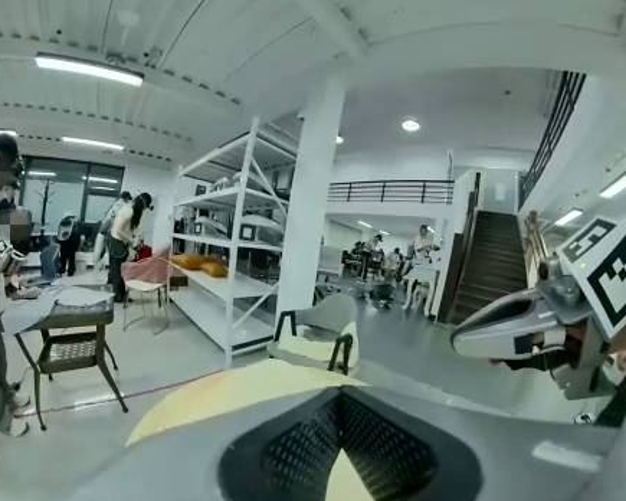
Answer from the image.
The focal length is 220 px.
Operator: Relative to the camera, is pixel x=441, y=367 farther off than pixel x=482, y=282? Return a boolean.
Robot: false
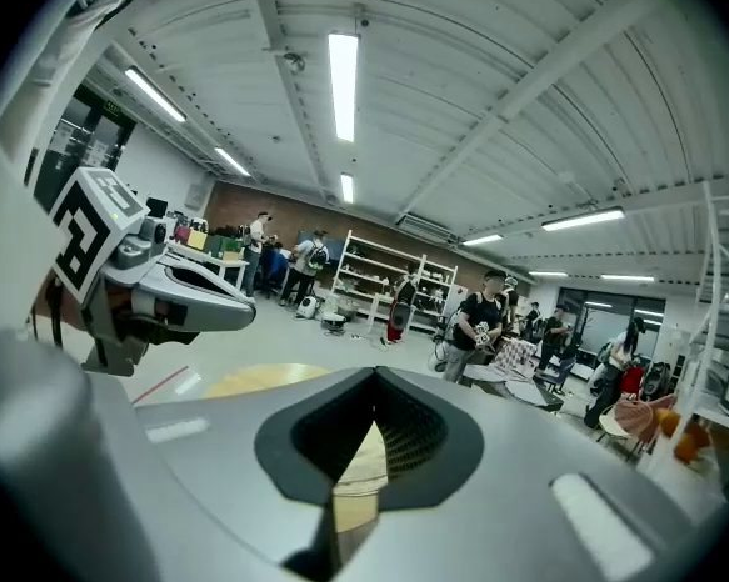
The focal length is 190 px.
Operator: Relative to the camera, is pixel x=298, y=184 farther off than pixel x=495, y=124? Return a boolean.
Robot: true
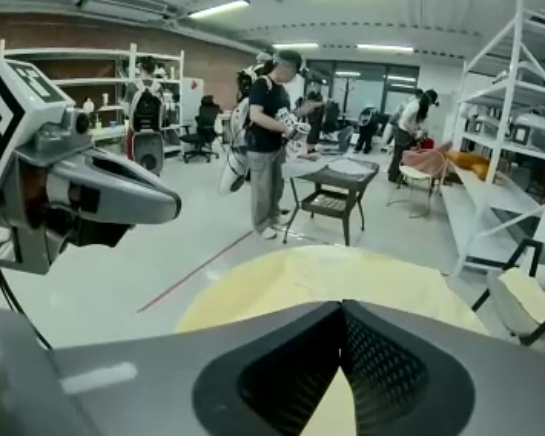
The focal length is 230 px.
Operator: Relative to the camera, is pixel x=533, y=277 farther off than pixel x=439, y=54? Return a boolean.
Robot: false
